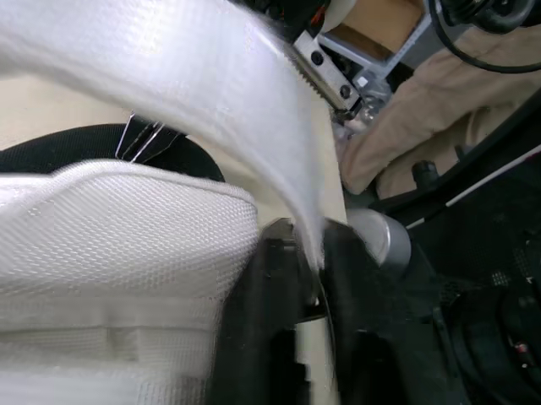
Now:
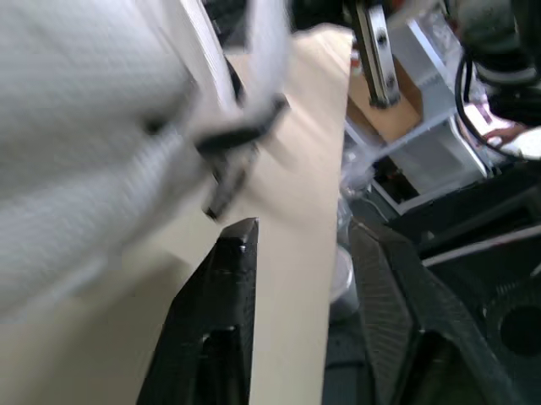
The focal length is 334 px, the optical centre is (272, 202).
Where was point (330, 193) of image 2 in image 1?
[330, 199]
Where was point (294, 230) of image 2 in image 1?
hidden
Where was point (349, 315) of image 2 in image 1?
[397, 270]
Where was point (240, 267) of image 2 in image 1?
on the gripper
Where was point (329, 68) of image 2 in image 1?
hidden
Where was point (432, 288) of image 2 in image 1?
on the gripper
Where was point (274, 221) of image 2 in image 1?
hidden
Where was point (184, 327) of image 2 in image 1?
on the gripper
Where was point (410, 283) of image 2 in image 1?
on the gripper
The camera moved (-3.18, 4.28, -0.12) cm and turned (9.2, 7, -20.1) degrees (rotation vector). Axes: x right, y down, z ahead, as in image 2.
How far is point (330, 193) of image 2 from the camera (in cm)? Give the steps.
Match in image 1: (330, 199)
Lens distortion: small
Corrected for the turn = (330, 199) rotated by (-9.2, -7, 20.1) degrees = (278, 265)
Shift in y = 265 - 193 = 72 px
Pixels from centre = 265 - 202 = 63 px
Depth = (focal length * move down - pixels from centre * move ahead) / shift = (334 * 4.28 - 63 * (-0.12)) / 72 = (1429.52 - (-7.56)) / 72 = 1437.08 / 72 = 20.0 cm
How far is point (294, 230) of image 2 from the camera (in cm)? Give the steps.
Match in image 1: hidden, so can't triangulate
Depth by eye ~ 15.9 cm
